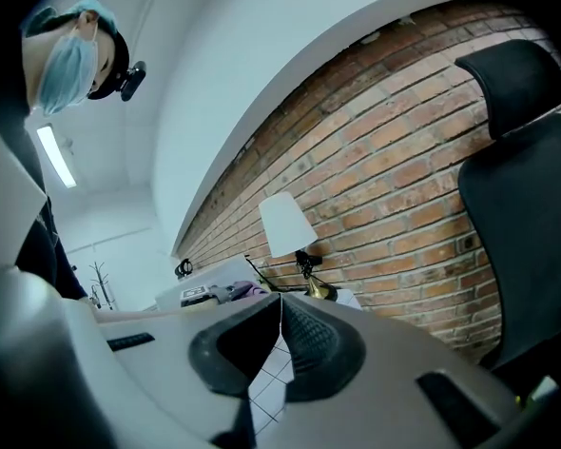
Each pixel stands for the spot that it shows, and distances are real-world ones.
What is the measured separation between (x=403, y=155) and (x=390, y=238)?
0.753ft

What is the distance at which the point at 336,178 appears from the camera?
1.370ft

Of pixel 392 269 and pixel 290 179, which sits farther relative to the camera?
pixel 290 179

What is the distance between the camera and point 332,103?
1.155ft

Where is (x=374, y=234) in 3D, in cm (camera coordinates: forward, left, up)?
(38.4, -27.8, -3.0)

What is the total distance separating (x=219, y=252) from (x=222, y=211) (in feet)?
1.230

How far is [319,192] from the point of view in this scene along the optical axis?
1.527 ft

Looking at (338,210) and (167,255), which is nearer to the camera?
(338,210)

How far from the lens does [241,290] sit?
34.9 cm

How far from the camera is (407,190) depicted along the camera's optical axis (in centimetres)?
30.0

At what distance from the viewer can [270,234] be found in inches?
17.39

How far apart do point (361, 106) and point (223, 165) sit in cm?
61.2

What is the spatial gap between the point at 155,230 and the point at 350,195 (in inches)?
134.04

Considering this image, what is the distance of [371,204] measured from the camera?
1.217 feet

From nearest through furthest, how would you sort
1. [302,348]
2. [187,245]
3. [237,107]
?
1. [302,348]
2. [237,107]
3. [187,245]

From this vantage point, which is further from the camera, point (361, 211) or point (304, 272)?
point (304, 272)

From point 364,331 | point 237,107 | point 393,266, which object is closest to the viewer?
point 364,331

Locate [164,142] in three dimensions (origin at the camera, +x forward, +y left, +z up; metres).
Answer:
(1.121, 1.197, 0.847)

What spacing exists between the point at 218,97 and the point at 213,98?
46mm

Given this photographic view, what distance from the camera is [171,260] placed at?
2463 mm

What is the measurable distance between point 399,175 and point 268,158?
46.5cm

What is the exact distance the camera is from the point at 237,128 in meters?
0.457

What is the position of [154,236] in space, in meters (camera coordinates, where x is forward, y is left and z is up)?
(2.356, 2.539, -0.239)
